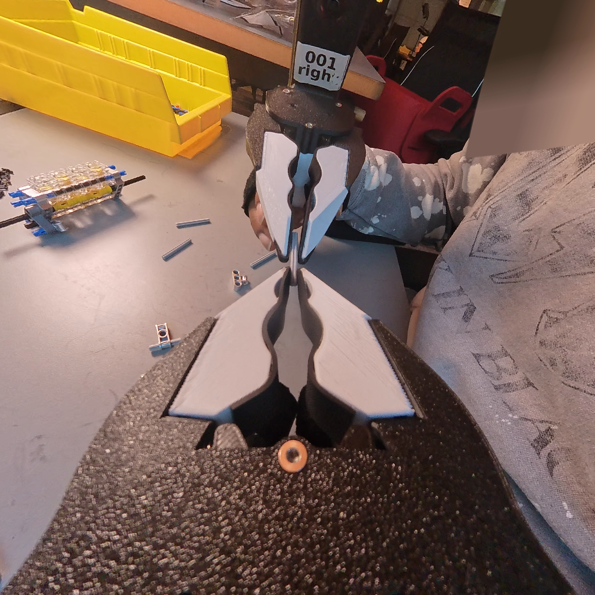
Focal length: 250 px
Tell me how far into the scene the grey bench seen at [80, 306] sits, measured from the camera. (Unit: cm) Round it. 21 cm.
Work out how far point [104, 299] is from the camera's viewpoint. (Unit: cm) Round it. 21 cm.
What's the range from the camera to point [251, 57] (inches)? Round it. 20 in.
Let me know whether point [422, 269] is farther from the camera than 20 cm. Yes.
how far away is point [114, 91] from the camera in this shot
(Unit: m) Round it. 0.32 m.
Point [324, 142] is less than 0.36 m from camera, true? Yes.
